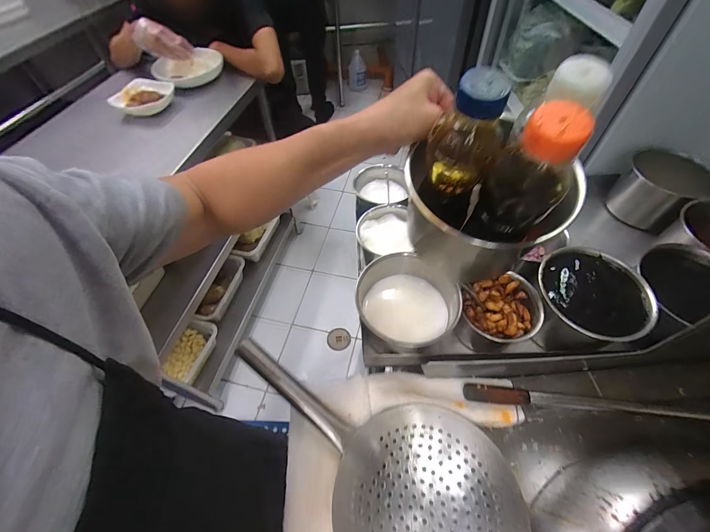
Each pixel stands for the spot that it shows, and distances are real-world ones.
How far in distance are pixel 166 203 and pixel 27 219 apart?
105 millimetres

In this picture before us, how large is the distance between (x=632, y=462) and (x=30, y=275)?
63.0 centimetres

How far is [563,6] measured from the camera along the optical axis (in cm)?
80.9

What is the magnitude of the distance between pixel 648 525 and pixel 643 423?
0.710 ft

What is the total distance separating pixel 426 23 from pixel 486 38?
0.757m

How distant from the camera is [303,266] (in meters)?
1.594

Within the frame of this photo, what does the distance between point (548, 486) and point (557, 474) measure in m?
0.024

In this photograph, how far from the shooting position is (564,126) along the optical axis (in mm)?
214

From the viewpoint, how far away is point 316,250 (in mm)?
1667

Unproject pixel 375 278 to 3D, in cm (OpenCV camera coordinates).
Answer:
(3.4, 2.1, 53.6)

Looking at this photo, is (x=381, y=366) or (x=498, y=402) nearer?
(x=498, y=402)

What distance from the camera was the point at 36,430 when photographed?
0.531 feet

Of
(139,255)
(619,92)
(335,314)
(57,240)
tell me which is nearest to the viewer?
(57,240)

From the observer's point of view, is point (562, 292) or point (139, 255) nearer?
point (139, 255)

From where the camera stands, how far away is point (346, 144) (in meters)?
0.342

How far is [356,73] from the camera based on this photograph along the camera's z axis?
2.435m

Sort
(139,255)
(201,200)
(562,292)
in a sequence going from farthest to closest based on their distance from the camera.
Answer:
1. (562,292)
2. (201,200)
3. (139,255)

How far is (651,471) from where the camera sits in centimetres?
37.8

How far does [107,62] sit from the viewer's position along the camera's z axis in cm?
142.1

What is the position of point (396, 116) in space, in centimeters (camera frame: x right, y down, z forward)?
(4.4, -15.8, 33.0)

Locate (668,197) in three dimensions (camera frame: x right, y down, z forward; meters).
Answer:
(0.617, -0.134, 0.613)

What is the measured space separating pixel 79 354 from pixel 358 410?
1.181 ft

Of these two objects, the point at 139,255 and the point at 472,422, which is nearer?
the point at 139,255
